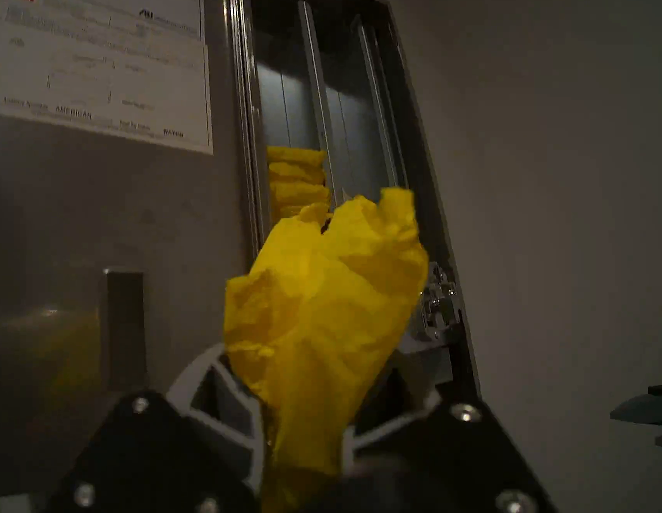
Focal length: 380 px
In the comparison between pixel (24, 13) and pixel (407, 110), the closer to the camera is pixel (24, 13).
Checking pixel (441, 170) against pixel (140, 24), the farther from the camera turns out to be pixel (441, 170).
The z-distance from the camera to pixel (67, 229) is 9.8 in.
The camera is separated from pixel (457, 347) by 19.5 in.
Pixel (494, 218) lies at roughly 28.9 in from the camera.
